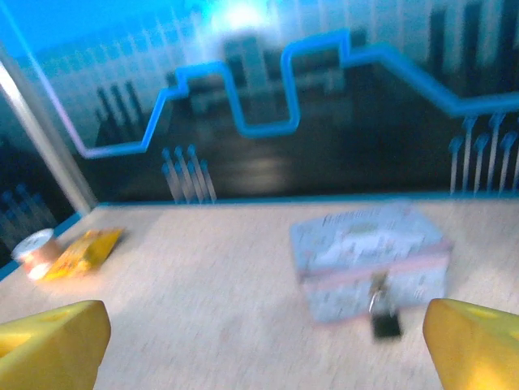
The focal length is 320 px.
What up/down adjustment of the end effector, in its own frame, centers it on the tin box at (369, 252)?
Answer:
The TCP, moving up or down in the gripper's frame to center on the tin box at (369, 252), needs to go 14.9 cm down.
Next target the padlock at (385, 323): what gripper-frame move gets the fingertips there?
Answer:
You'd move 13.8 cm right, 21.0 cm down and 18.7 cm forward.
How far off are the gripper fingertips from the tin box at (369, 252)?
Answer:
Estimated at 30.7 cm.
